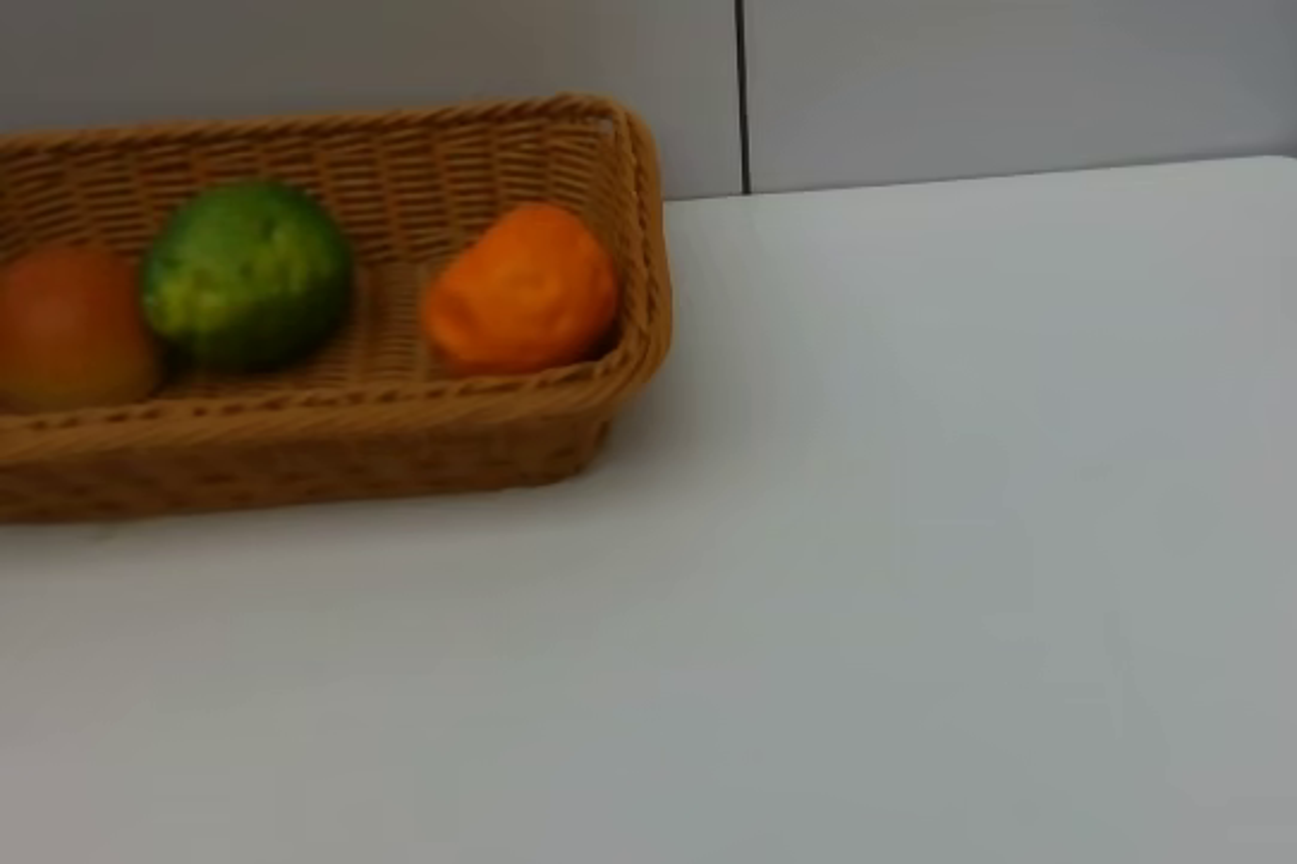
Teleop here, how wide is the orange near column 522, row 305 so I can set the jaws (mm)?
About 70 millimetres, judging by the image.
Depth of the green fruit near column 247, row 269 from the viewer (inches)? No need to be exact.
22 inches.
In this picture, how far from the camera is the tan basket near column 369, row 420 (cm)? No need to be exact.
About 49 centimetres.
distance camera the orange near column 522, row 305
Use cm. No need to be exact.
About 51 centimetres.
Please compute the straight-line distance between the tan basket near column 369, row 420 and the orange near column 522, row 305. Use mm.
I'd say 70 millimetres.
